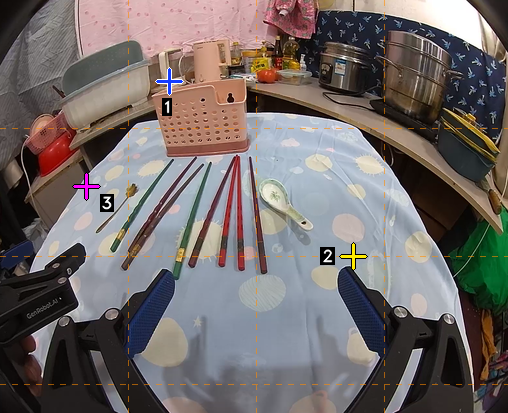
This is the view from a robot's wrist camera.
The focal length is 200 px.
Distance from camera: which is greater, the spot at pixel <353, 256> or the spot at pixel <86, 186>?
The spot at pixel <86, 186>
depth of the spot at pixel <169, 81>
29.8 inches
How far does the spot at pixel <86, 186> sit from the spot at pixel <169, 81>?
26.5 inches
